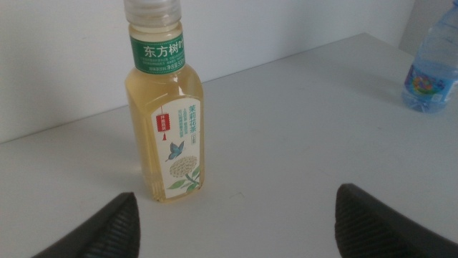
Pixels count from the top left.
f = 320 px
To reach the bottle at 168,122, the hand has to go left.
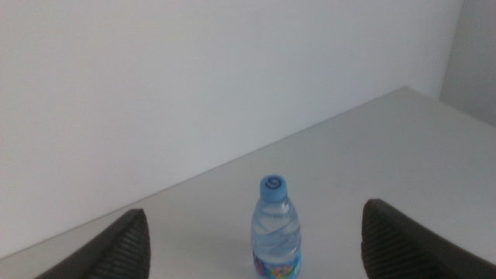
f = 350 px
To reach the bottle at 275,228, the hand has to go right.
